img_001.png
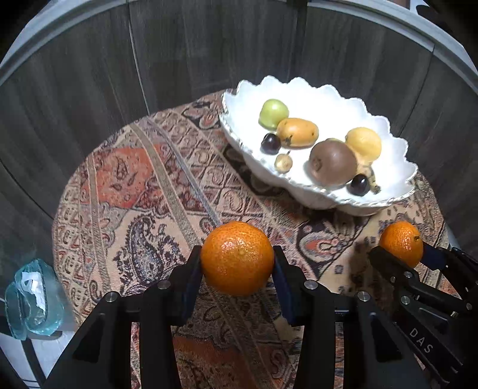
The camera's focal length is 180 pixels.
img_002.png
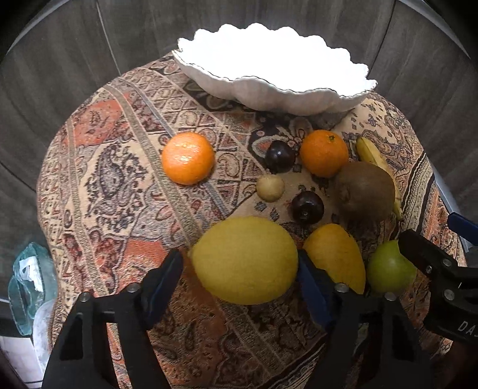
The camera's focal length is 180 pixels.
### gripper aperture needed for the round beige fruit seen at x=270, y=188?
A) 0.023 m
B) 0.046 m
A

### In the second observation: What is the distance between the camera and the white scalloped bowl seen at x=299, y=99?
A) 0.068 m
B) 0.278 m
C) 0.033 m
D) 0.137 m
D

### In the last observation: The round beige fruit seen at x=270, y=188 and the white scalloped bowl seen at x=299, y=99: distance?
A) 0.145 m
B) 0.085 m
B

